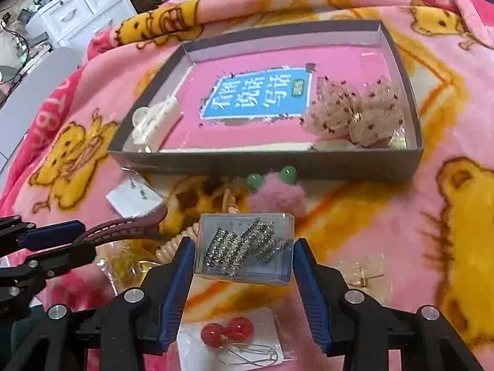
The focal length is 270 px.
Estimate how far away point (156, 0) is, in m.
1.43
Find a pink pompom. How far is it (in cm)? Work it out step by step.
Pixel: (273, 196)
Endpoints: (257, 191), (305, 198)
Apparent size = sqrt((305 - 257)^2 + (198 - 191)^2) = 49 px
Real size ≈ 3.4 cm
Depth = focal length * real size / apparent size = 270 * 3.4 / 49 = 18.7 cm
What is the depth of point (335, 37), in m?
0.31
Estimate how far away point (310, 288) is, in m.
0.09
